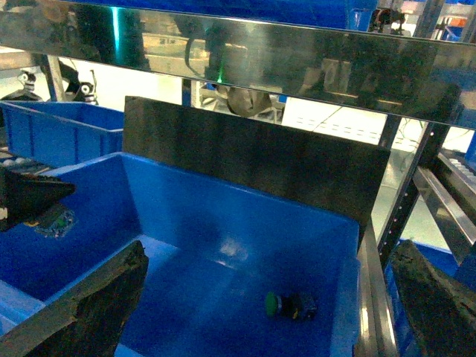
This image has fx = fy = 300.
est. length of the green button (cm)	8.0
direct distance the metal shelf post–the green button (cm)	58.2
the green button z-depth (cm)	47.1
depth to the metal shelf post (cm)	85.9
